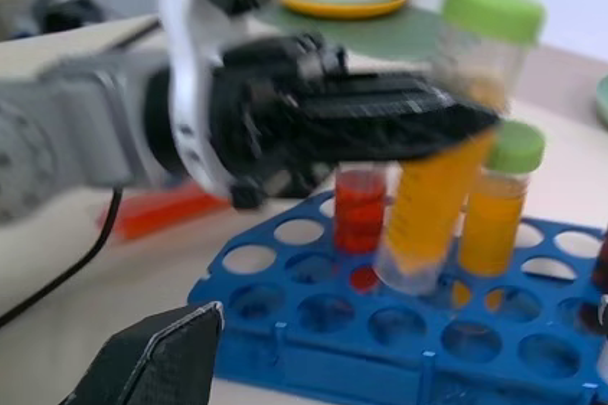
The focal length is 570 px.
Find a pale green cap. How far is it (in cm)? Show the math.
Location: (483, 10)
Endpoints: (444, 0), (542, 25)
Size in the image = √((542 - 444)² + (25 - 0)²) = 101 px
Actual size ≈ 3.4 cm
Distance = focal length × actual size / size in the image = 570 × 3.4 / 101 = 19.2 cm
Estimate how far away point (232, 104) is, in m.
0.213
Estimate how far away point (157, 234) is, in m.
0.379
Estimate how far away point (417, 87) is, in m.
0.206
